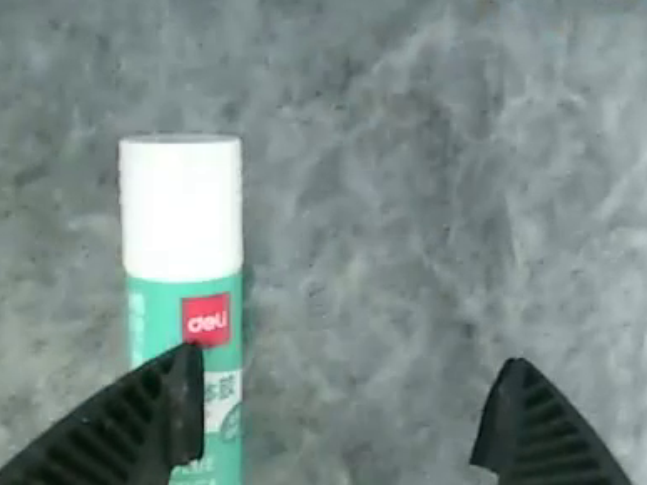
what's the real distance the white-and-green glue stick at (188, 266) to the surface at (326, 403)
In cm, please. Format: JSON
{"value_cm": 4.5}
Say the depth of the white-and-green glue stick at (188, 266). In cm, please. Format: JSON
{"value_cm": 12.4}
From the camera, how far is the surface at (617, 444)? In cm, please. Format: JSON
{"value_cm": 17.1}
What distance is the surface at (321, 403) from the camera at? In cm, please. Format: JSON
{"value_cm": 15.0}
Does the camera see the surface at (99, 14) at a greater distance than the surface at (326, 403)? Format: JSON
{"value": false}
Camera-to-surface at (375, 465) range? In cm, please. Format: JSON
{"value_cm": 15.6}
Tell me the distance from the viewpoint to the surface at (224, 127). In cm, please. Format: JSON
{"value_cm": 13.3}
